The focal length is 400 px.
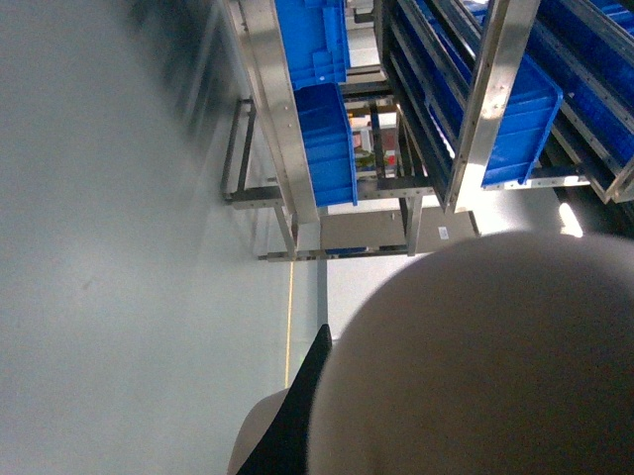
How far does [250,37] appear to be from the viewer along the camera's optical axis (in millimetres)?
904

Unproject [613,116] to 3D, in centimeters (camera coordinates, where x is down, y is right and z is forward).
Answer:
(-44.9, 98.1, 135.4)

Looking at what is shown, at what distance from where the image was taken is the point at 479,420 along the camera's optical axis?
0.06 metres

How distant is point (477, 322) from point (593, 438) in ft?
0.08

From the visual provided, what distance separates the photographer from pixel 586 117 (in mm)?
1491

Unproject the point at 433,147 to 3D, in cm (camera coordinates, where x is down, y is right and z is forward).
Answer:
(-38.8, 41.7, 155.5)

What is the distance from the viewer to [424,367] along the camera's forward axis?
7.1 cm

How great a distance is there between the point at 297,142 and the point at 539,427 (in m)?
1.16

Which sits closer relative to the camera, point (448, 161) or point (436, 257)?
point (436, 257)

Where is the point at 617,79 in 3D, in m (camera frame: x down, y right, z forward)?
(-0.562, 0.973, 1.326)

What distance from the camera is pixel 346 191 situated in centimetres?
141.3

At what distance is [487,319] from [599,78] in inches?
67.25

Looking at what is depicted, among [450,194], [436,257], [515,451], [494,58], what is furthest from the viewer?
[450,194]

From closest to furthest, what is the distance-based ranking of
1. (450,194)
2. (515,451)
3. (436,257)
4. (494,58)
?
(515,451) → (436,257) → (494,58) → (450,194)

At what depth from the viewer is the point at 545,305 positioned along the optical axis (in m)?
0.07

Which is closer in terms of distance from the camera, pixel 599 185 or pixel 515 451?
pixel 515 451

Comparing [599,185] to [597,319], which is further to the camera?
[599,185]

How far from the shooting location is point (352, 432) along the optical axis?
0.249ft

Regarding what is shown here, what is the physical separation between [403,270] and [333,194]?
1.34m

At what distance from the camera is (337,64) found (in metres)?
1.04

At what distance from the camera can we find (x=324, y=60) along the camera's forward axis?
1.03 meters
